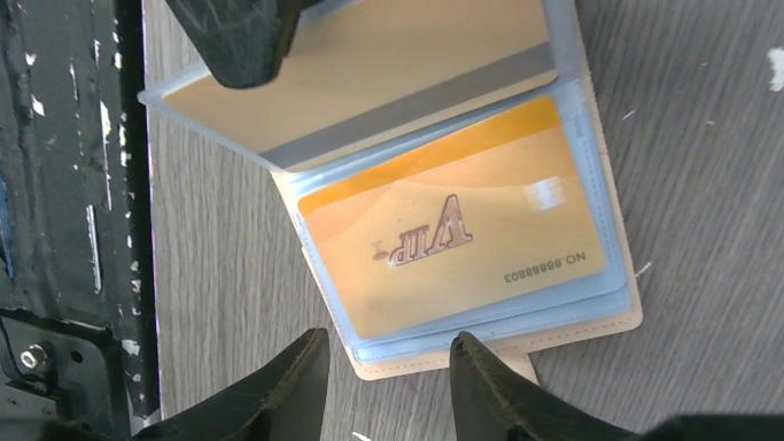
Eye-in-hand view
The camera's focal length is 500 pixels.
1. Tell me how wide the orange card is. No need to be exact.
Roughly 5cm.
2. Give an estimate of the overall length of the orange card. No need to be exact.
Roughly 8cm.
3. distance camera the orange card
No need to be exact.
Roughly 15cm.
